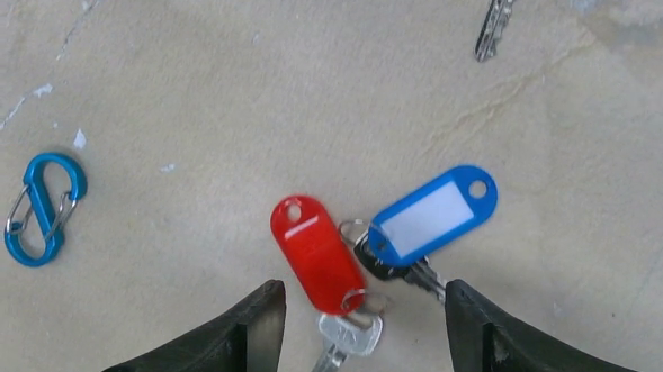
### How far forward, along the gripper's axis, is the blue clip at pixel (51, 221) from the tips of the jaws (centimeters)? Round it. Write numbers in words.
Four centimetres.

### Does the end effector need a leftward or rightward shift to align with the red-tagged key at pixel (304, 229)?
Left.

### The blue clip at pixel (51, 221) is on the left or the right of the end effector?
Left.

### Under 9.2 centimetres from my fingertips to the blue-tagged key at pixel (456, 201)?
Yes.

